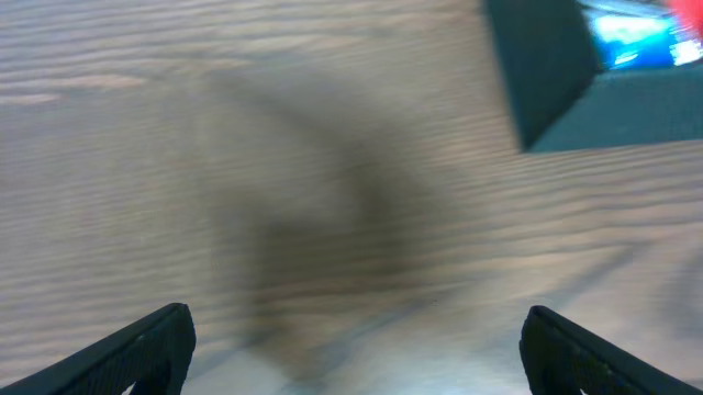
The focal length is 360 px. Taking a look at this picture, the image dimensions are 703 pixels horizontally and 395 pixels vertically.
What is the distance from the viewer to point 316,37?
0.852ft

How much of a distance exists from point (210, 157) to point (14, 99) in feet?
0.490

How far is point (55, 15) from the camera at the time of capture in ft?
0.882

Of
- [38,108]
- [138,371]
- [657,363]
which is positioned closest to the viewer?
[138,371]

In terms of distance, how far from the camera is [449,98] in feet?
0.794

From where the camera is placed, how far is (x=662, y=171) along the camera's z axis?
0.223 metres

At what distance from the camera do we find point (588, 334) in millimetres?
75

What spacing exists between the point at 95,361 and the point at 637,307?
246mm

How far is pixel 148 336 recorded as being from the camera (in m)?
0.078

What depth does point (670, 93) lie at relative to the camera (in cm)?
17.6

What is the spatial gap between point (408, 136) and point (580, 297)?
13.7 cm

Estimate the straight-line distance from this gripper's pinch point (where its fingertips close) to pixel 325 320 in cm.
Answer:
10.7

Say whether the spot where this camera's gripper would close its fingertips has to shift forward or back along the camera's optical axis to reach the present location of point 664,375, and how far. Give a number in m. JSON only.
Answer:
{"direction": "back", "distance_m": 0.036}

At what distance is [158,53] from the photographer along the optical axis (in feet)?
0.842

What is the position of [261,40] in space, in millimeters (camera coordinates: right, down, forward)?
(-67, -116, 259)

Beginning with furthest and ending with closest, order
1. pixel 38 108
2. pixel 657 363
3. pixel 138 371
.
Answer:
pixel 38 108
pixel 657 363
pixel 138 371

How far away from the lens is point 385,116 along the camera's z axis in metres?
0.237

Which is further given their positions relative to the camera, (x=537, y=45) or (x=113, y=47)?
(x=113, y=47)

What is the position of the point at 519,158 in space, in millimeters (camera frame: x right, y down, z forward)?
(105, -25, 227)

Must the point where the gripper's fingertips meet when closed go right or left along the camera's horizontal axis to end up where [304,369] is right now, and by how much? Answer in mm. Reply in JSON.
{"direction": "left", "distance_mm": 25}

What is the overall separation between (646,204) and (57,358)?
0.349 metres

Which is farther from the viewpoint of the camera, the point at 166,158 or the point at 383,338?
the point at 166,158

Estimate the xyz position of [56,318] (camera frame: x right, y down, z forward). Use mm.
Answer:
(-166, 67, 197)

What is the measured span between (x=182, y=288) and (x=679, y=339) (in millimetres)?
274

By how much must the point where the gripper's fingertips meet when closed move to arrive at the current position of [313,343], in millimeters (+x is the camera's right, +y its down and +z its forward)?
(-21, 45, 97)

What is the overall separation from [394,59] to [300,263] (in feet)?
0.512
